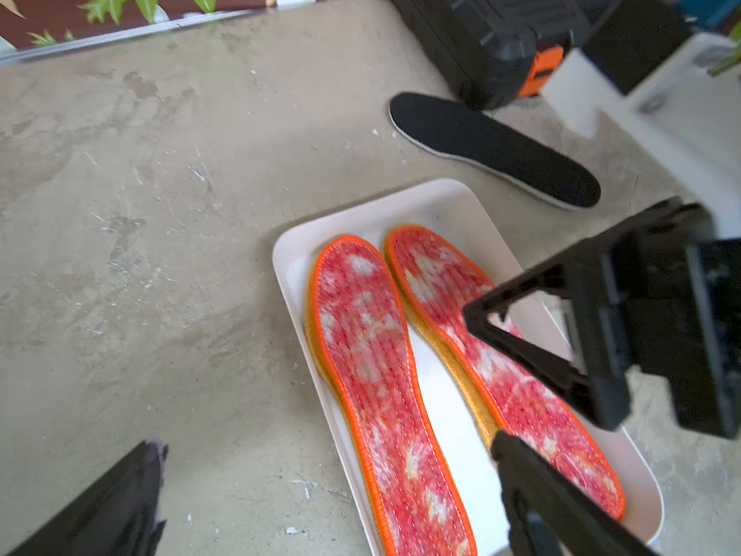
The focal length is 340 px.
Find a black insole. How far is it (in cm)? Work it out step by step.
Position in the image: (493, 147)
Opposite edges: (387, 103), (601, 194)
Apparent size = sqrt((601 - 387)^2 + (194 - 103)^2) = 233 px
Real size: about 24.5 cm
Depth = focal length * real size / apparent size = 340 * 24.5 / 233 = 35.8 cm
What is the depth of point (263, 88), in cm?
40.0
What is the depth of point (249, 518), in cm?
23.1
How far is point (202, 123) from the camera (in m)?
0.37
